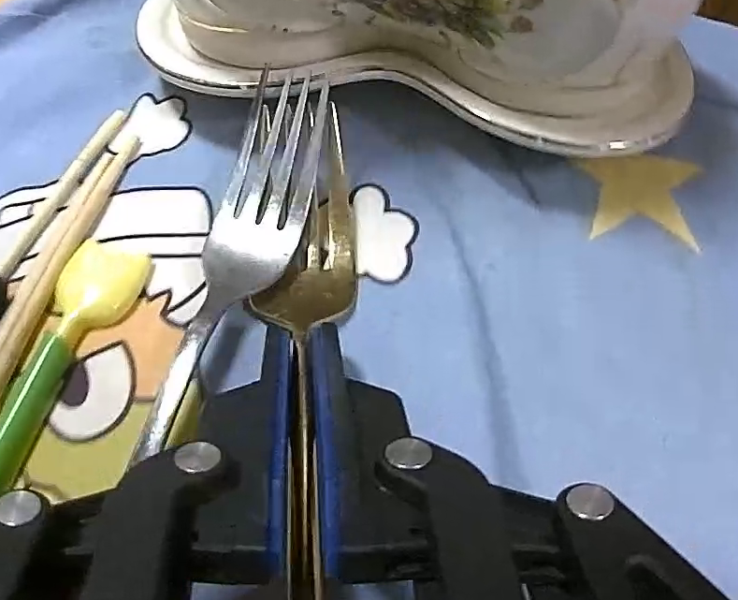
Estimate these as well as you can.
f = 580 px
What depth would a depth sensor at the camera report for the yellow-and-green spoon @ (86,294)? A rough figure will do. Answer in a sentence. I'd say 14 cm.
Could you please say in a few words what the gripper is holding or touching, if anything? A gold-coloured fork
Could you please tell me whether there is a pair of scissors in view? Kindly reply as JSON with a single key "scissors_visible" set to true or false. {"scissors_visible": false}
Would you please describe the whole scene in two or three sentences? A black gripper with blue inner pads reaches over a light blue cloth printed with a cartoon character and a yellow star, with a gold fork between its jaws. A silver fork lies partly over the gold one, and wooden chopsticks and a yellow spoon with a green handle are on the left. At the top is part of a cream ceramic piece with a curved, shiny rim and a floral decoration.
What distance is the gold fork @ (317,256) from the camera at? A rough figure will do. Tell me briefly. Close to 14 cm.
